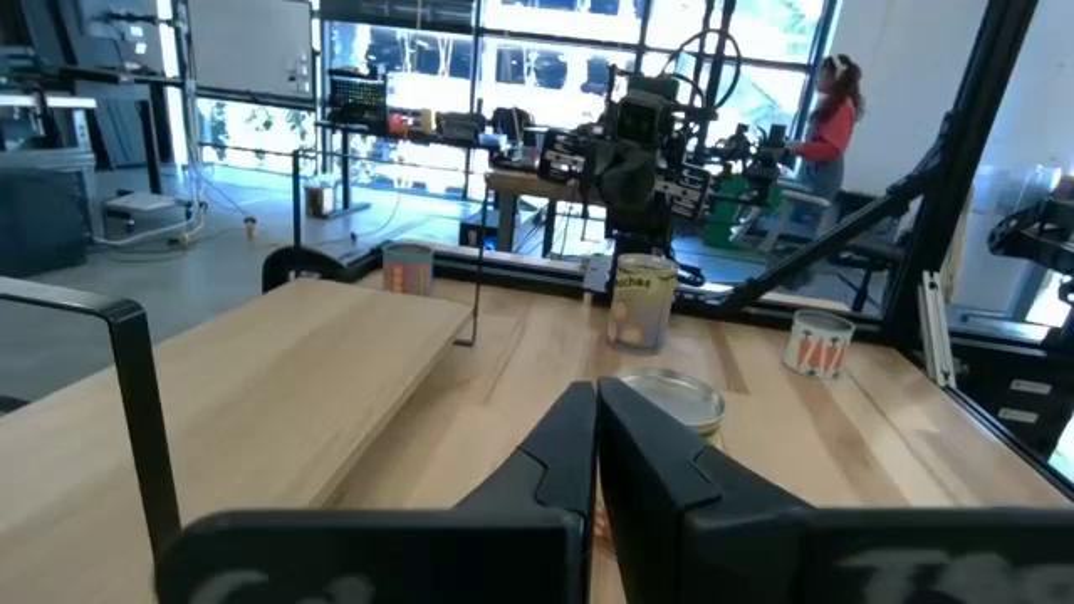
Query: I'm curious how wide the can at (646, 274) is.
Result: Something like 6.3 centimeters.
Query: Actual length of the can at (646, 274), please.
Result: It measures roughly 10.3 centimeters.
